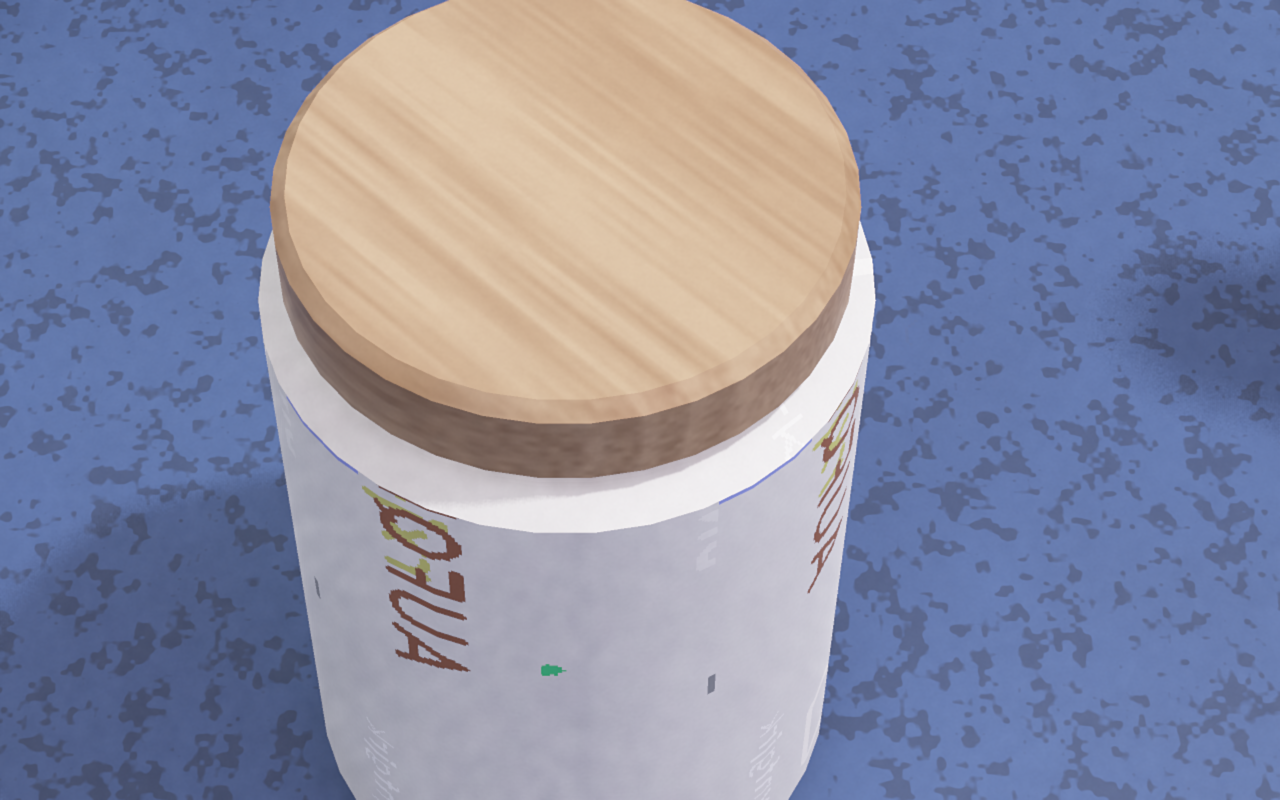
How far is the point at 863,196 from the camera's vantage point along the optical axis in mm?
500

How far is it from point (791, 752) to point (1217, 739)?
7.6cm

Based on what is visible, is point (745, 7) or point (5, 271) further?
point (745, 7)

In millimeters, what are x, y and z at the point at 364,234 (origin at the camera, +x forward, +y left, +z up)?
(327, 34, 20)

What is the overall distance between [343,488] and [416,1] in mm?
215

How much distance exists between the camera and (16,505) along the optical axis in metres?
0.455

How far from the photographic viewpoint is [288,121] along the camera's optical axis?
51.0 centimetres

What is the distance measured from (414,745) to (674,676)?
1.75 inches

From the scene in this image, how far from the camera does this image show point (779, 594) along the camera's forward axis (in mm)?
357

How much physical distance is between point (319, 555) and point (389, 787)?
5.1 centimetres

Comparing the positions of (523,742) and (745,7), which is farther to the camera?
(745,7)

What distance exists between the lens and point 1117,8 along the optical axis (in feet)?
1.745

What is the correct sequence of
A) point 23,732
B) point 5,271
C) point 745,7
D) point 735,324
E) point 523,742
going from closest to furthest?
point 735,324 → point 523,742 → point 23,732 → point 5,271 → point 745,7

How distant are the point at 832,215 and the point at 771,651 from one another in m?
0.069

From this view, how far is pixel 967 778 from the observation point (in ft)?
1.394

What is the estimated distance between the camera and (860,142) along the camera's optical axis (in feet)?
1.669

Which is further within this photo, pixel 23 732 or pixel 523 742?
pixel 23 732

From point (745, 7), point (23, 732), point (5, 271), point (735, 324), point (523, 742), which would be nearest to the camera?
point (735, 324)

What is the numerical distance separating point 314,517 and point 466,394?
1.93 inches

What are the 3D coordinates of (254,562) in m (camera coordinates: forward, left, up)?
(0.449, 0.065, -0.027)

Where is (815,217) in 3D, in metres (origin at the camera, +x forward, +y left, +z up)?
(0.329, -0.022, 0.023)

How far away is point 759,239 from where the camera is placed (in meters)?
0.327

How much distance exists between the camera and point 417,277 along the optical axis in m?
0.323
